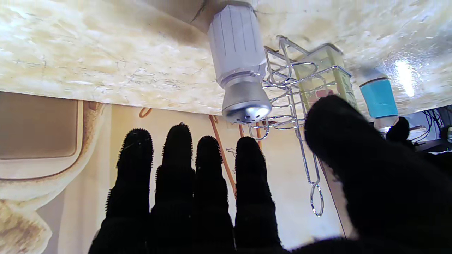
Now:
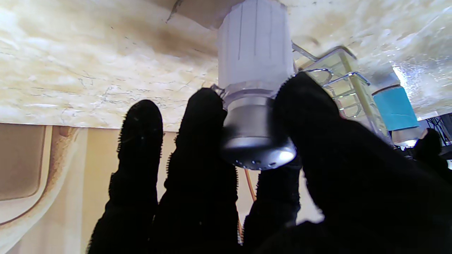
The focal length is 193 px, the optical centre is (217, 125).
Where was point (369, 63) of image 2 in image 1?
[354, 58]
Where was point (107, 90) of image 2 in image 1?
[135, 72]
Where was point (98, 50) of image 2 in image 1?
[136, 41]
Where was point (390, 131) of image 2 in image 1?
[373, 118]
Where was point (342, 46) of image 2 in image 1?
[329, 43]
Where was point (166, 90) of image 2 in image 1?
[183, 74]
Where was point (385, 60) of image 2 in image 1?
[369, 55]
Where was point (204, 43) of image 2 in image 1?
hidden
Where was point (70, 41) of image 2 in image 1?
[117, 33]
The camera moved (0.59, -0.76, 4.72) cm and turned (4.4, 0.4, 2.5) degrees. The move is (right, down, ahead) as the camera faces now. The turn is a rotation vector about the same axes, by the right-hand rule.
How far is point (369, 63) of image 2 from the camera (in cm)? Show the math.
Same point in image 1: (354, 58)
Lens distortion: small
Without the rotation = (354, 58) rotated by (-4.4, -0.4, -2.5) degrees = (346, 69)
Shift in x = 346 - 369 = -23 px
Pixels from centre = 346 - 217 = 129 px
Depth = (focal length · move right - pixels from centre · move ahead) / shift = (193 · 0.59 - 129 · 4.72) / (-23) = (113.87 - 608.88) / (-23) = -495.01 / (-23) = 21.5 cm
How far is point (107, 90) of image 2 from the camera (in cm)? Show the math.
Same point in image 1: (135, 72)
Lens distortion: small
Without the rotation = (135, 72) rotated by (-4.4, -0.4, -2.5) degrees = (133, 91)
Shift in x = 133 - 107 = 26 px
Pixels from centre = 133 - 217 = -84 px
Depth = (focal length · move right - pixels from centre · move ahead) / shift = (193 · 0.59 - (-84) · 4.72) / 26 = (113.87 - (-396.48)) / 26 = 510.35 / 26 = 19.6 cm
